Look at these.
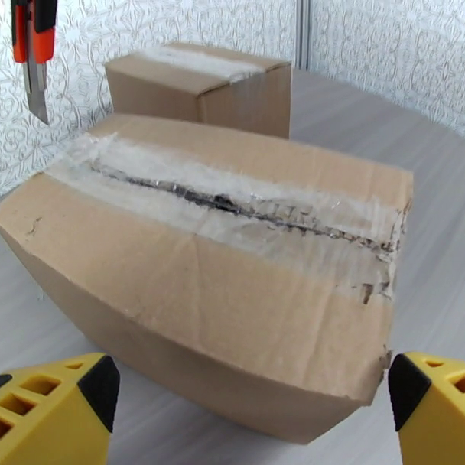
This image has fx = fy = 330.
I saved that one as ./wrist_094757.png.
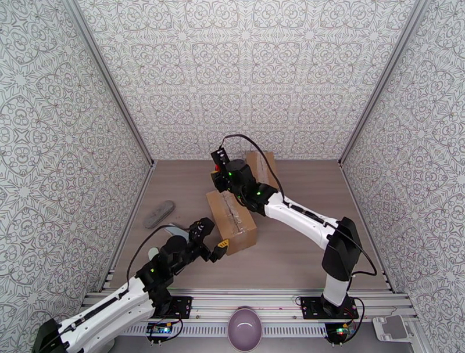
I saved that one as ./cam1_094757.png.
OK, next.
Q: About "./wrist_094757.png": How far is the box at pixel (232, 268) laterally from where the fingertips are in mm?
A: Should be 10 millimetres left.
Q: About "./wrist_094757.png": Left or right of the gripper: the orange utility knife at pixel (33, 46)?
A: Going by the photo, left.
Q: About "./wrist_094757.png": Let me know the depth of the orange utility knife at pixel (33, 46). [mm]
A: 121 millimetres, roughly.
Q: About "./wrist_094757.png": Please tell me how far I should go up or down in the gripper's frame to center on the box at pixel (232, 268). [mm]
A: Jog 9 millimetres up.
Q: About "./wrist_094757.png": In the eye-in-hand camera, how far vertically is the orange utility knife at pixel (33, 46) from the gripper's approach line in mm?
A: The orange utility knife at pixel (33, 46) is 113 millimetres up.
